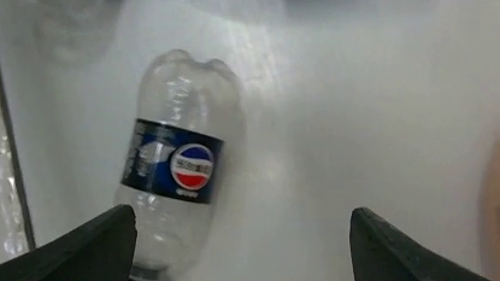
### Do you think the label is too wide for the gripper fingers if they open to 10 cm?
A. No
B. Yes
A

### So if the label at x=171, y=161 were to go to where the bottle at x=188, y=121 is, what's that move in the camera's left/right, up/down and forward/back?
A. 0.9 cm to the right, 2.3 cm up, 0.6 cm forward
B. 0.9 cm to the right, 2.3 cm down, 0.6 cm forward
A

